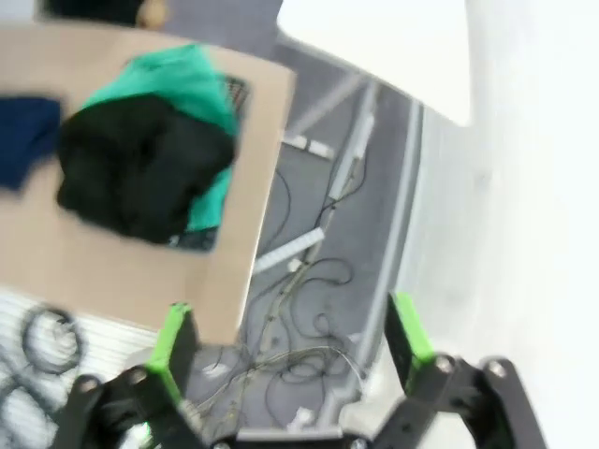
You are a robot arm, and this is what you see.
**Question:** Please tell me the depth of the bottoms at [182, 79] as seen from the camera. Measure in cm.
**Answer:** 47.2 centimetres

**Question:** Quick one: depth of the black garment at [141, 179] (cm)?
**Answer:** 37.4 centimetres

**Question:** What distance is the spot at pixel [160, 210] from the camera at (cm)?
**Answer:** 39.7 centimetres

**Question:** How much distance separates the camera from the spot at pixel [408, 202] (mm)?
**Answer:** 1823 millimetres

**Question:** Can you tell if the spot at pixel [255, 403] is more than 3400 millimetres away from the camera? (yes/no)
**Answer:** no

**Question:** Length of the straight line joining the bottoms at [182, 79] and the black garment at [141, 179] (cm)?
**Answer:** 20.1 centimetres

